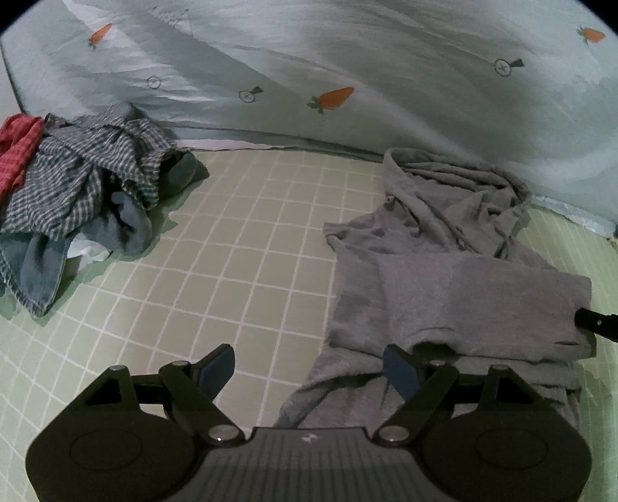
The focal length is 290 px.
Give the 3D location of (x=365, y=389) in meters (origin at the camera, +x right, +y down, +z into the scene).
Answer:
(0.045, 0.089, 0.212)

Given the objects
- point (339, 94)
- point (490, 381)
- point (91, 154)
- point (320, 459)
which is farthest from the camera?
point (339, 94)

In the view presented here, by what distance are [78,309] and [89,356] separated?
0.068 m

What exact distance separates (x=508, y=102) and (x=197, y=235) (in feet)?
1.575

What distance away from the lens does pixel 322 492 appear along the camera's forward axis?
0.136 ft

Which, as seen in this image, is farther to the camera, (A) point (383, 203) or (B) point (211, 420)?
(A) point (383, 203)

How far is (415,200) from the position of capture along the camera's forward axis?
1.070 ft

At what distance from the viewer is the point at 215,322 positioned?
0.842ft

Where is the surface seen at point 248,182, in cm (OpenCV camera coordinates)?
(-8.8, -13.8, 39.3)

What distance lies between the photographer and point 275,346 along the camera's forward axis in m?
0.245

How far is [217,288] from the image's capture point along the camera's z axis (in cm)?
28.0

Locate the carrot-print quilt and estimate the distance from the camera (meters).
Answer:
(348, 58), 0.307 meters

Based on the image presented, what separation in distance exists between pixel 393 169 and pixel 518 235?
0.727 feet

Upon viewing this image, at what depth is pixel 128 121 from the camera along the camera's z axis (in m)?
0.324

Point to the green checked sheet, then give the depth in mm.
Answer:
(240, 247), 315 mm

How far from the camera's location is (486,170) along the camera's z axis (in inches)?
15.29

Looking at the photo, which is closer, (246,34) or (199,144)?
(246,34)

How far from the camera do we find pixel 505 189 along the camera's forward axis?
1.193 feet

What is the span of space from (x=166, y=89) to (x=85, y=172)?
0.795 feet

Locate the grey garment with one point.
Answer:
(464, 294)
